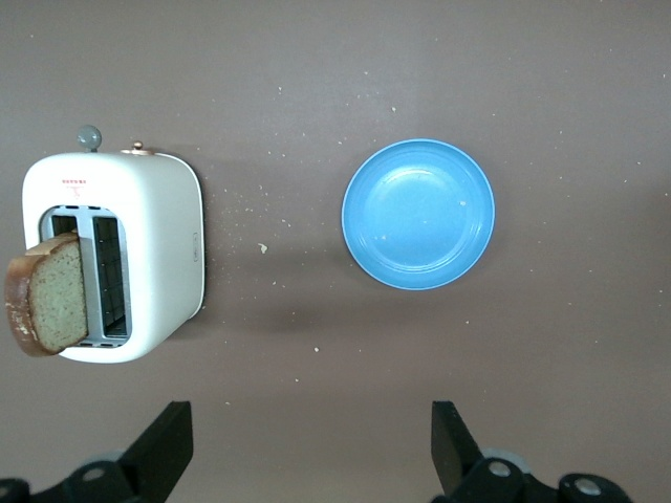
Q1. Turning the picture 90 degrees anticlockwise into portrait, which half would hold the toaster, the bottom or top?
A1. bottom

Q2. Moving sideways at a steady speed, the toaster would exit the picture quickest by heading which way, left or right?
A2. left

